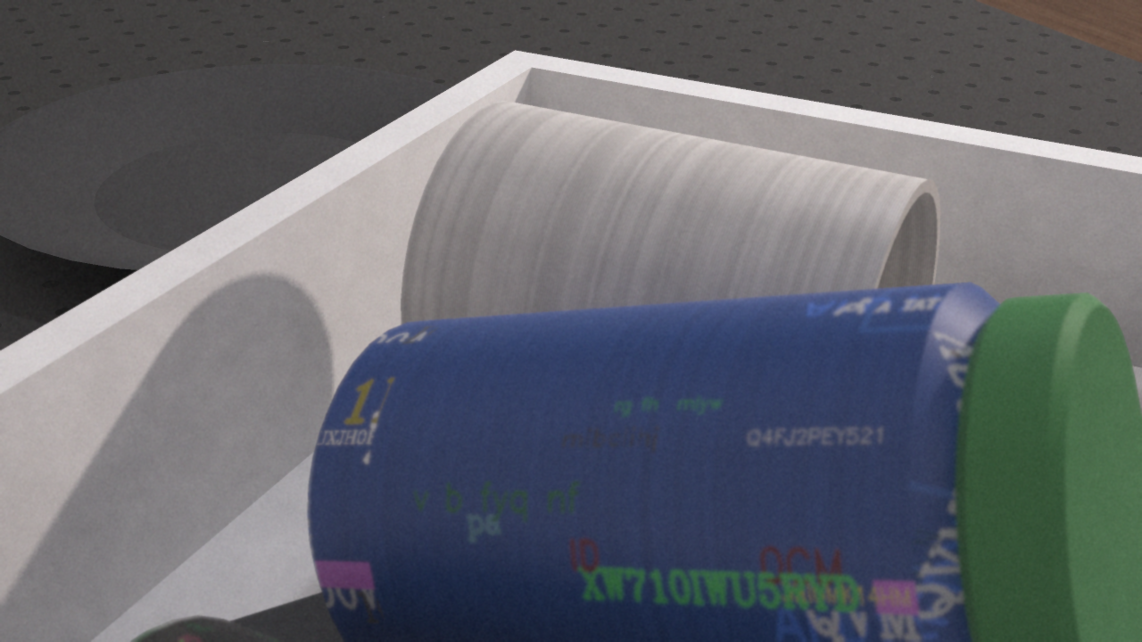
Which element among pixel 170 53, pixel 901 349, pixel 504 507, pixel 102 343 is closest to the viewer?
pixel 901 349

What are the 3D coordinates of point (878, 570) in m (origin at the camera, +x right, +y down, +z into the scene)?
(0.043, 0.035, 0.207)

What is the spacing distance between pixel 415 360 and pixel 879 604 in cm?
9.7

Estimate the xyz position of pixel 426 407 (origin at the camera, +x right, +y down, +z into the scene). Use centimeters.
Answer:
(-2.5, 1.5, 25.4)

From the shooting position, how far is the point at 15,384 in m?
0.295

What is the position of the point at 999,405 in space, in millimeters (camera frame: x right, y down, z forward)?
(60, 12, 205)

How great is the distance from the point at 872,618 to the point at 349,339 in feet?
0.751

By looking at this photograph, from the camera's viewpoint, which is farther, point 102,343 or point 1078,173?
point 1078,173

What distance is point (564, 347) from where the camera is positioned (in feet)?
0.819

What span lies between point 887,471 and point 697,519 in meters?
0.030

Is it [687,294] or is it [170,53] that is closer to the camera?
[687,294]

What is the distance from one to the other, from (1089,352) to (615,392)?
7.2 cm

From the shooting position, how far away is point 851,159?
1.441 feet

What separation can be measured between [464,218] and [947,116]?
37.6 cm

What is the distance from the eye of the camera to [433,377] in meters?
0.258

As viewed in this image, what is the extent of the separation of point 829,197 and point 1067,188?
12.5 cm

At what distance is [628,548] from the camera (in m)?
0.227

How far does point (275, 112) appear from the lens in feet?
2.042

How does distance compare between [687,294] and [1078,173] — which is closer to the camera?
[687,294]

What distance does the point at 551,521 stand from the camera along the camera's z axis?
23.4 centimetres

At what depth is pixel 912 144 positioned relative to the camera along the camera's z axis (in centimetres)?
42.9

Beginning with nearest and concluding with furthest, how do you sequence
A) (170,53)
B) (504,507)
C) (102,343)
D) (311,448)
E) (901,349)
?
1. (901,349)
2. (504,507)
3. (102,343)
4. (311,448)
5. (170,53)

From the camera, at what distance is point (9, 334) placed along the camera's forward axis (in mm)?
467
